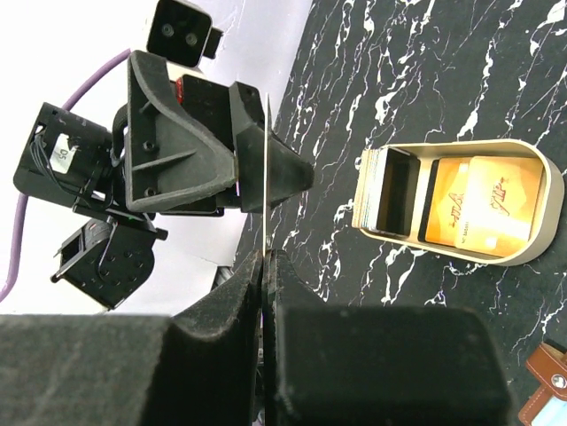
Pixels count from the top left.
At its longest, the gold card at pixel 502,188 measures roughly 85 millimetres.
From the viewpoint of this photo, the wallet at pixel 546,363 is 252 millimetres away.
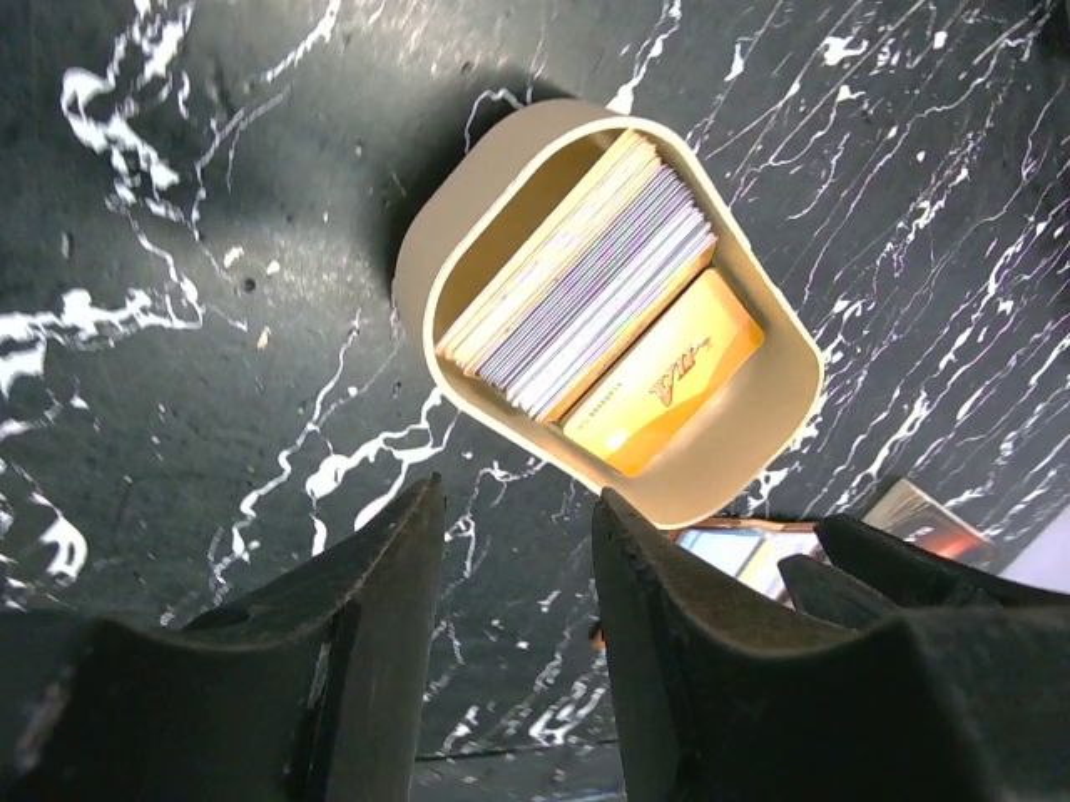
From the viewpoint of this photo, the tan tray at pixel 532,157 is 168 millimetres away.
